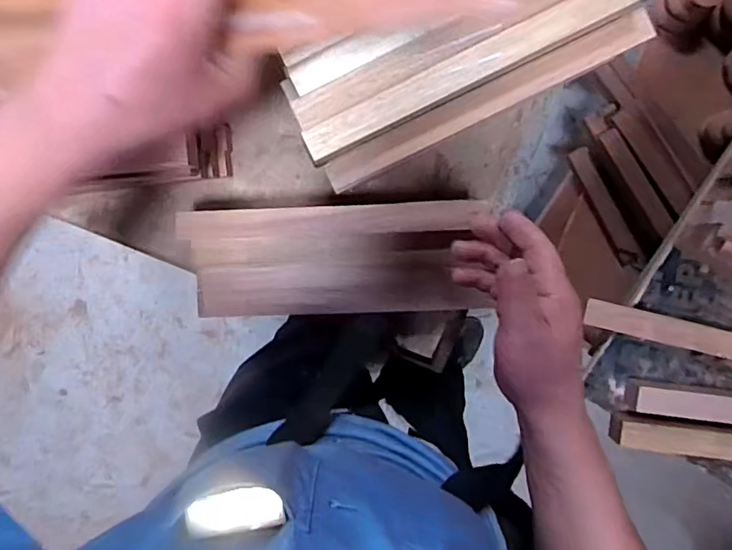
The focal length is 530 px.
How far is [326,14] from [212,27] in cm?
6.5

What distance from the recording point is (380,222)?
539 mm

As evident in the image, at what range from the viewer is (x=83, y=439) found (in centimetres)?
139.2

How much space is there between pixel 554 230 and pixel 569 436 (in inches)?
35.34

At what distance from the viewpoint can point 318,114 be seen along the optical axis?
0.475 m

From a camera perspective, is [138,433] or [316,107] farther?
[138,433]

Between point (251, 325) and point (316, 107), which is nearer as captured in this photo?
point (316, 107)

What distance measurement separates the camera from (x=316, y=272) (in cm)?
57.2

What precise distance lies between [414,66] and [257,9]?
0.226m

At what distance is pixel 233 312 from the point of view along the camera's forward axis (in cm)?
60.4

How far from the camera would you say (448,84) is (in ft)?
1.570

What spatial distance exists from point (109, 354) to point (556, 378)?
51.40 inches

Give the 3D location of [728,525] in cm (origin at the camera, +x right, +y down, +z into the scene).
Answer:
(82.2, 56.3, 133.7)

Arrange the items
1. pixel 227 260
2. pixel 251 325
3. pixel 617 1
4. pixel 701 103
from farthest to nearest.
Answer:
pixel 251 325 → pixel 701 103 → pixel 227 260 → pixel 617 1

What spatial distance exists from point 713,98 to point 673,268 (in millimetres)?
677

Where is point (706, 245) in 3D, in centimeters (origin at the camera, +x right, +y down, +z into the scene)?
(35.1, -3.4, 58.0)

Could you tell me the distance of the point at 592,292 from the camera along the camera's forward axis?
1204mm

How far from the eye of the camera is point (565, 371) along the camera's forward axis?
363 mm

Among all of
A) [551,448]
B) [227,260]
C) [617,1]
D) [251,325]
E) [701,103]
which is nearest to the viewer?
[551,448]

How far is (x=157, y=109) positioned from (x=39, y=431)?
144.4 centimetres

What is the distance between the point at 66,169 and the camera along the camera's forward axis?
254 mm

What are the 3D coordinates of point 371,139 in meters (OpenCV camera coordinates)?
(0.004, -0.133, 0.510)

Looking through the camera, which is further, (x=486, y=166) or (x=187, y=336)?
(x=187, y=336)
